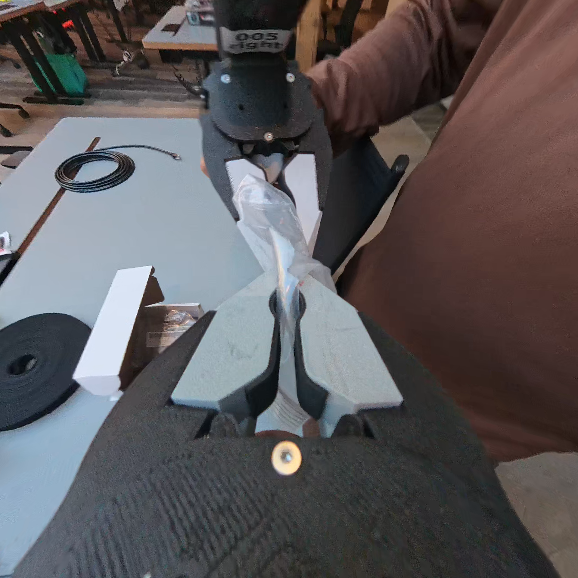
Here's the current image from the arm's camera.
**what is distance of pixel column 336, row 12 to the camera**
Seen from the camera, pixel column 336, row 12 lies at a depth of 301.2 centimeters.

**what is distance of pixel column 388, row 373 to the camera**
Seen from the camera, pixel column 388, row 373 lies at a depth of 7.2 centimeters.

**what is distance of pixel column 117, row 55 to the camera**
Seen from the camera, pixel column 117, row 55 lies at a depth of 356.4 centimeters.

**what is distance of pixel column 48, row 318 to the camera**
Seen from the camera, pixel column 48, row 318 lies at a depth of 44.0 centimeters.

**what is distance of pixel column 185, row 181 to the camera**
Seen from the camera, pixel column 185, row 181 lies at a depth of 72.9 centimeters.

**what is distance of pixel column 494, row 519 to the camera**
Seen from the camera, pixel column 494, row 519 lies at a depth of 4.5 centimeters.

